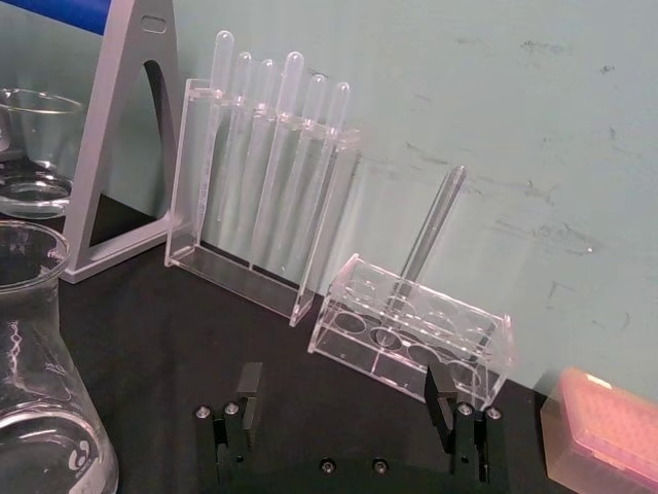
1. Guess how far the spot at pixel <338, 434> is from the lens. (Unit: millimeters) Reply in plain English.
In this image, the depth of the spot at pixel <338, 434> is roughly 296 mm.
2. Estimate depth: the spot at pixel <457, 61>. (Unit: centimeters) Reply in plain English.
The z-distance from the camera to the spot at pixel <457, 61> is 32.8 cm.
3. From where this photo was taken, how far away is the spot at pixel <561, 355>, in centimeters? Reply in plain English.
The spot at pixel <561, 355> has a depth from the camera of 37.4 cm.
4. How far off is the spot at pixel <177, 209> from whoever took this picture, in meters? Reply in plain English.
The distance from the camera to the spot at pixel <177, 209> is 0.399 m.
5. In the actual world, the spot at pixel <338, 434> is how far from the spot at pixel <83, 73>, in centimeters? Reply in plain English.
The vector from the spot at pixel <338, 434> to the spot at pixel <83, 73> has a length of 49.4 cm.
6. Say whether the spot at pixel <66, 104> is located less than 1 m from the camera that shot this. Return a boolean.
True
